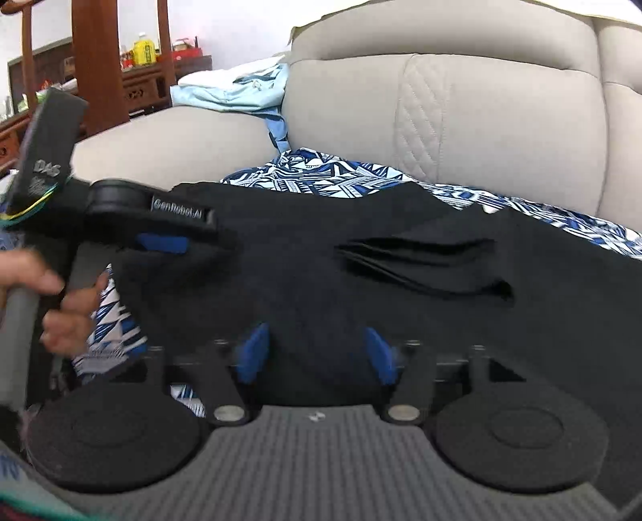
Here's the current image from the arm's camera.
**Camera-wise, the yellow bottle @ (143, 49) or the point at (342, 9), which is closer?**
The point at (342, 9) is nearer the lens.

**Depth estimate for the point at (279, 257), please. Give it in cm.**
Around 21.0 cm.

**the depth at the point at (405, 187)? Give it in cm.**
I'd estimate 29.8 cm.

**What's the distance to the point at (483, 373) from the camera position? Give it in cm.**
Maybe 7.3 cm.

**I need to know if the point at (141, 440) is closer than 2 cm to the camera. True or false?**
false

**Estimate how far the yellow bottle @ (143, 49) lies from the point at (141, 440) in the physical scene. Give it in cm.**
About 154.5 cm apart.

